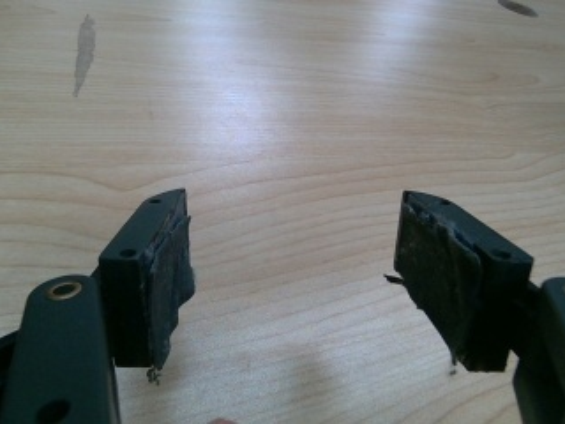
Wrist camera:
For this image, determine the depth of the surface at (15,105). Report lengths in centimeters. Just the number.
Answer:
17.1
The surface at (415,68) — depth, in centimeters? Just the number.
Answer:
29.0
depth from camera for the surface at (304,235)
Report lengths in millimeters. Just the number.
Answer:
159
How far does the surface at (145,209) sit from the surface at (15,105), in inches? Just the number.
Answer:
5.4
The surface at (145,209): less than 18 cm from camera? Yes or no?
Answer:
yes
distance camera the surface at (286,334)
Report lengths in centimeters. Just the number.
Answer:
12.8
